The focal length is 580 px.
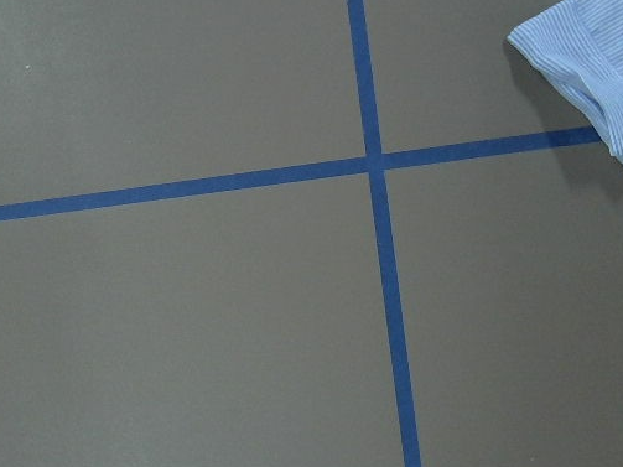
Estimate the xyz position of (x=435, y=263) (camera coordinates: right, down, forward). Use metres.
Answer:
(0.075, 0.018, 0.355)

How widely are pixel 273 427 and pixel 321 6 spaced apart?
10.45 inches

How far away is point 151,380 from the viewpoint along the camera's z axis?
0.367 meters

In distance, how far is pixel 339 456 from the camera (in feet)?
1.179

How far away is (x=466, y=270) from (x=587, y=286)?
0.070 meters

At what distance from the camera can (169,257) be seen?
366mm

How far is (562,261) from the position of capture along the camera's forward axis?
350 mm

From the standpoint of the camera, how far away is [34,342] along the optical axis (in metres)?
0.373

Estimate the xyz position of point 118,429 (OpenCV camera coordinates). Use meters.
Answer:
(-0.125, 0.127, 0.369)

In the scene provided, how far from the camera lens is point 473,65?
0.353 meters

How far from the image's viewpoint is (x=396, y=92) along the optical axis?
356 mm

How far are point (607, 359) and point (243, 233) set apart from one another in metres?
0.230

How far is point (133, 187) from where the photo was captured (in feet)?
1.206

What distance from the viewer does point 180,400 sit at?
36.6cm

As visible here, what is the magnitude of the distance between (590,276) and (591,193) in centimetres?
4.9

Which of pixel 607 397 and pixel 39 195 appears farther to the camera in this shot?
pixel 39 195

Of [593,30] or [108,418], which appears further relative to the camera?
[108,418]

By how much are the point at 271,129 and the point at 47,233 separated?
0.163 meters

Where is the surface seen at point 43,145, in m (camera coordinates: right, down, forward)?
(-0.177, -0.058, 0.371)

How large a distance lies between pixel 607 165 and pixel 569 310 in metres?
0.089
